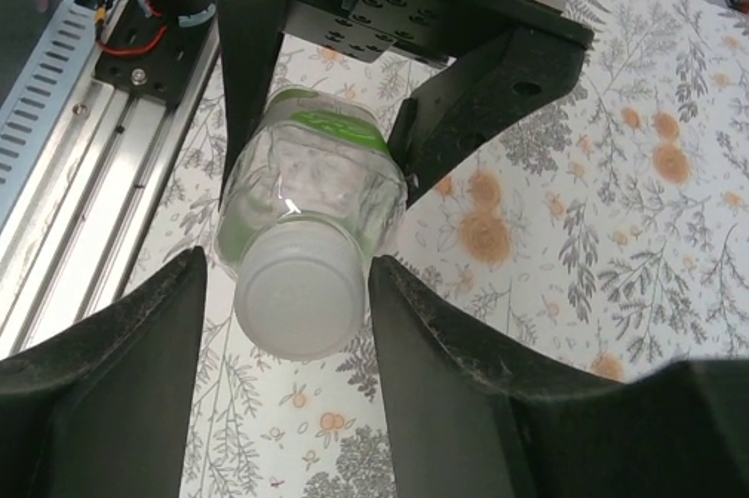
<question>Give me the width of the white cap located at (301, 283), please.</question>
<answer>3.2 centimetres</answer>
<question>Of the two, the bottle located at (315, 193) and the green label located at (347, 128), which is closest to the camera?
A) the green label
B) the bottle</question>
<answer>B</answer>
<question>What's the distance to the white cap located at (301, 283) from the camera position?
A) 14.1 centimetres
B) 60.9 centimetres
C) 29.3 centimetres</question>
<answer>A</answer>
